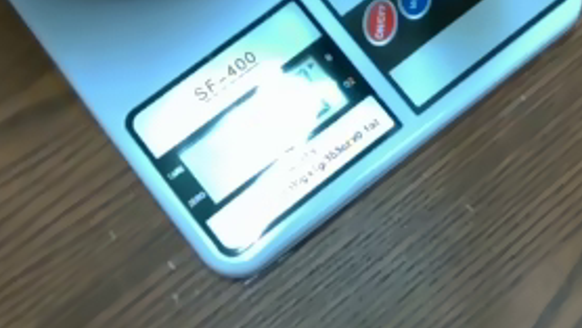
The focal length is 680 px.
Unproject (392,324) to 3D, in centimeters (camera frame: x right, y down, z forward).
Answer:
(3.2, 5.0, 20.9)

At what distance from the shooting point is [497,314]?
0.674 feet

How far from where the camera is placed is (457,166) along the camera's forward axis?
219mm

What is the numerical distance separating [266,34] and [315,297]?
0.085 meters

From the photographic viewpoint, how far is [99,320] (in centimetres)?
22.2

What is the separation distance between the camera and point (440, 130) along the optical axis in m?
0.223

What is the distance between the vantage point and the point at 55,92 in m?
0.245

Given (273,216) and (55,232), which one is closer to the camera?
(273,216)

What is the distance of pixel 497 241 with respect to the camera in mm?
211

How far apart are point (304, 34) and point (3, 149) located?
111 millimetres

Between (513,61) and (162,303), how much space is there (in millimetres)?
136

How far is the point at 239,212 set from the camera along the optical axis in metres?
0.209

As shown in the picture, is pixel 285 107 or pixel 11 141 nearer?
pixel 285 107

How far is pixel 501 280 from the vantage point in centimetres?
20.8

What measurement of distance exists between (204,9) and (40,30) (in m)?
0.053

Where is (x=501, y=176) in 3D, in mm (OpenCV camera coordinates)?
(69, 4, 217)

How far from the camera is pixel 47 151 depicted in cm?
24.0

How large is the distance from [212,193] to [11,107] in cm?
8.5

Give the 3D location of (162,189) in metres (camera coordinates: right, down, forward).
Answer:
(-0.038, 0.008, 0.212)
